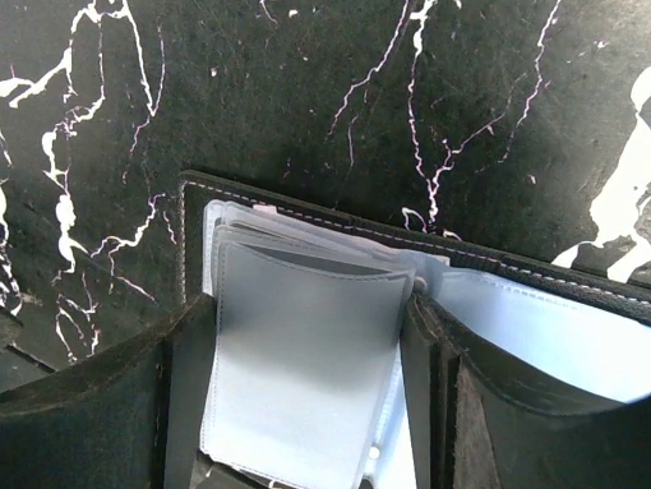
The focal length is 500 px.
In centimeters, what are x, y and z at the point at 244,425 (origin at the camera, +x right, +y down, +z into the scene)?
(-2.6, 5.9, 16.4)

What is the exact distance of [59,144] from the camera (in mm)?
174

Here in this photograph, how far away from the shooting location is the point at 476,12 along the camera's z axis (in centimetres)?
11.4

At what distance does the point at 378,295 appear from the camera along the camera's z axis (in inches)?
5.35

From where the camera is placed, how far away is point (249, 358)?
15.1 cm

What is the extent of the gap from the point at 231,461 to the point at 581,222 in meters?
0.14

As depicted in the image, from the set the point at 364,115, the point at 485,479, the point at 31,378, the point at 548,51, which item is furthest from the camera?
the point at 31,378

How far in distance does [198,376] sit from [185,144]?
0.07 metres

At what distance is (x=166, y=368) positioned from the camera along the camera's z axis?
96mm

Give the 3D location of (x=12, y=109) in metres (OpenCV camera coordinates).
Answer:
(-0.108, -0.046, 0.174)

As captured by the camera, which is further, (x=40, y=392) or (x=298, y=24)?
(x=298, y=24)

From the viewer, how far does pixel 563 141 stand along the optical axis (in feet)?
0.39

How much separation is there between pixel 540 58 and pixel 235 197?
90 millimetres

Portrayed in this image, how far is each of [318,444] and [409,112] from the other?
0.355ft

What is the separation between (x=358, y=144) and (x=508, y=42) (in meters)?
0.04

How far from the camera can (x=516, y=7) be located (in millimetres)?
110

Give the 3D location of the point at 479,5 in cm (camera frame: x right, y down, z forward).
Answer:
(3.5, -5.4, 11.3)

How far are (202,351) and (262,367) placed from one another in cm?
3.1

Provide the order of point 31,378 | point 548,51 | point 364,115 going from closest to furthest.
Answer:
1. point 548,51
2. point 364,115
3. point 31,378

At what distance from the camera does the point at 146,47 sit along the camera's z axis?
0.479ft

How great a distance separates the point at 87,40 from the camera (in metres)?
0.15

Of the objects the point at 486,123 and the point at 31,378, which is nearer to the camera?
the point at 486,123
